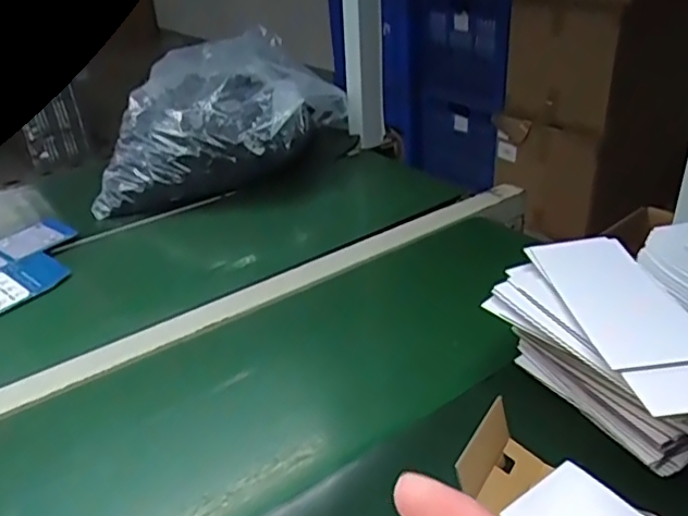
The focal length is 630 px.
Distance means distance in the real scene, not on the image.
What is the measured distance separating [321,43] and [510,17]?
0.66m

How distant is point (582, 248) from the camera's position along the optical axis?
1.689ft

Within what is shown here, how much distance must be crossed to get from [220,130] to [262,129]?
5.8 centimetres

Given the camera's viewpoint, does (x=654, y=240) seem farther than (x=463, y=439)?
Yes

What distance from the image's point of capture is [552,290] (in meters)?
0.49

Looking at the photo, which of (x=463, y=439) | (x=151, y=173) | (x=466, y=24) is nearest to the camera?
(x=463, y=439)

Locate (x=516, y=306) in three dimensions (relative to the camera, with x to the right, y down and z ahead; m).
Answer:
(0.134, 0.038, 0.489)

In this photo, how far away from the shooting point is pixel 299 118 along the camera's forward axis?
900 millimetres

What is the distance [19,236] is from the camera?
2.716ft

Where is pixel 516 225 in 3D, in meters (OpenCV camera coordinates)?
(0.250, -0.047, 0.915)

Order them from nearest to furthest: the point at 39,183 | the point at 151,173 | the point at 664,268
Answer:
the point at 664,268 < the point at 151,173 < the point at 39,183

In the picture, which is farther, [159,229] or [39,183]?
[39,183]

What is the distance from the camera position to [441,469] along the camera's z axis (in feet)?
1.58

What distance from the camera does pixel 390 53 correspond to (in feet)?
7.52

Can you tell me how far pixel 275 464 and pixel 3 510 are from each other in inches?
7.96

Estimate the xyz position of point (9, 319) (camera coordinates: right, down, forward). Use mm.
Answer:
(-376, 69, 709)

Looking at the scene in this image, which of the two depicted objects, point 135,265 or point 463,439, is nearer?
point 463,439

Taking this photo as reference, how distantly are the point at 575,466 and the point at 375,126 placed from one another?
0.70 m

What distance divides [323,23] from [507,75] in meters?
0.63

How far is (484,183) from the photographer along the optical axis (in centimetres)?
223.5

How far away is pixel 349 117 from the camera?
103.8cm

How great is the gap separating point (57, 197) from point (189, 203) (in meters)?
2.05

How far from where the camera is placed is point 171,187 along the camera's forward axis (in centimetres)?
87.0
